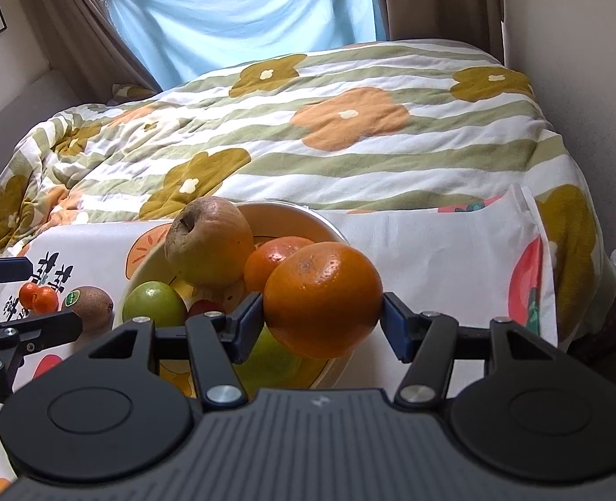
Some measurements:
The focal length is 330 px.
- closer: pixel (520, 81) or pixel (409, 33): pixel (520, 81)
- deeper of pixel (170, 346) and pixel (166, 305): pixel (166, 305)
- true distance pixel (260, 50) to pixel (520, 81) (m): 1.16
